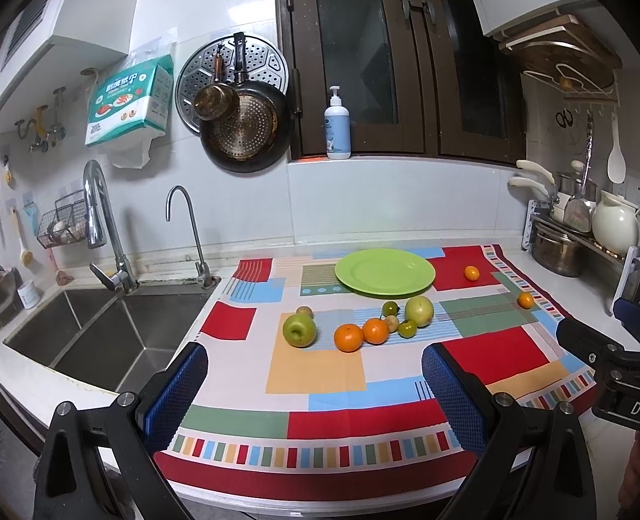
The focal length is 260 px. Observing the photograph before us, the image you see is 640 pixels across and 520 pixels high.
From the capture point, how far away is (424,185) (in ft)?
1.997

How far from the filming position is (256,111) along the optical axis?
490 millimetres

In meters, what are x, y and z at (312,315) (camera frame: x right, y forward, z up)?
(-0.013, 0.432, -0.094)

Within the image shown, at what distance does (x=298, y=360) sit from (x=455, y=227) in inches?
22.06

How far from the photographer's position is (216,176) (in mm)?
593

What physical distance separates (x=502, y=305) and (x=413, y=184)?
0.359m

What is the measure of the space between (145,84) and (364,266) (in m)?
0.689

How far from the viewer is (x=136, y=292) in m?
0.600

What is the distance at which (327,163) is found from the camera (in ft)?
1.930

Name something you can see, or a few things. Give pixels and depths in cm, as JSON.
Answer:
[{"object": "steel sink", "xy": [97, 334], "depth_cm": 42.5}, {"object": "green apple", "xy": [299, 330], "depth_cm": 35.7}, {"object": "pale apple", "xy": [419, 311], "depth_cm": 37.6}, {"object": "empty green plate", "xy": [384, 272], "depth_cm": 56.8}, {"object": "patchwork cloth", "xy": [330, 410], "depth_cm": 26.4}]

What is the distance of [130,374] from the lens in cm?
33.3

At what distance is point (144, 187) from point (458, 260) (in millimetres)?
866

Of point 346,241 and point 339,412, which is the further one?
point 346,241

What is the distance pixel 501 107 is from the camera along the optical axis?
1.859ft

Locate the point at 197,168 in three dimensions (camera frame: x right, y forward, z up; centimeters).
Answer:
(-30.9, 58.1, 23.6)

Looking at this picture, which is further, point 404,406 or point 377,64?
point 377,64

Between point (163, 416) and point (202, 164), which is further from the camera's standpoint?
point (202, 164)

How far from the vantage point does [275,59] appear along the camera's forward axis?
1.555ft
